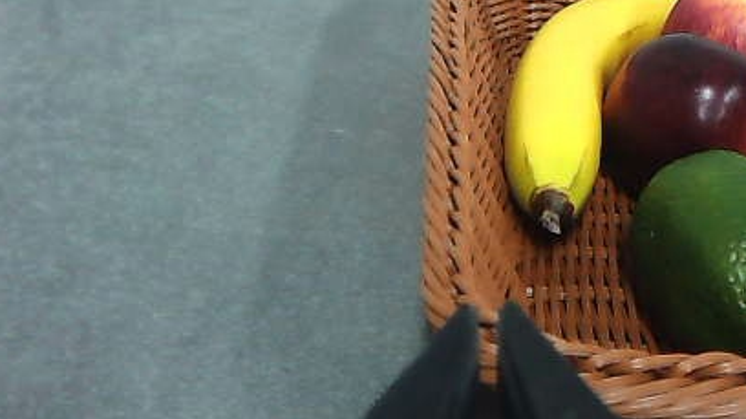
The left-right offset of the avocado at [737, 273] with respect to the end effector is seven centimetres right.
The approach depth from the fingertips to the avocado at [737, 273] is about ten centimetres.
